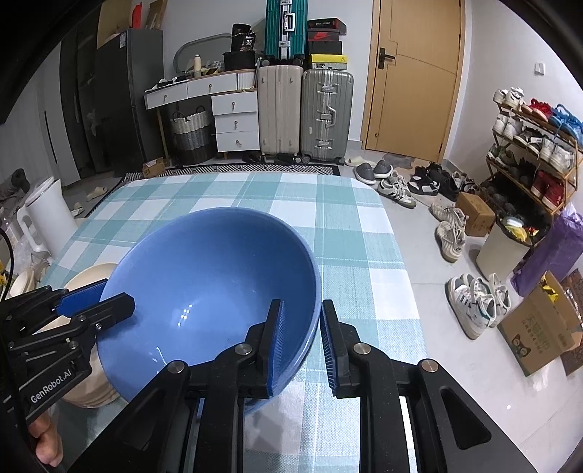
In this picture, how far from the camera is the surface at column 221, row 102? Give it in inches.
56.9 inches
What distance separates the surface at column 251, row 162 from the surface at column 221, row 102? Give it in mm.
611 millimeters
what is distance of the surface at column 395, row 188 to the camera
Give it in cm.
139.3 centimeters
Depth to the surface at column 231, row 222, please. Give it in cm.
18.1 centimeters
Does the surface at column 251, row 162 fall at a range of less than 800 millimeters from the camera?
No
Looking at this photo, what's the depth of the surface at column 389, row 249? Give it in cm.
34.8 centimeters
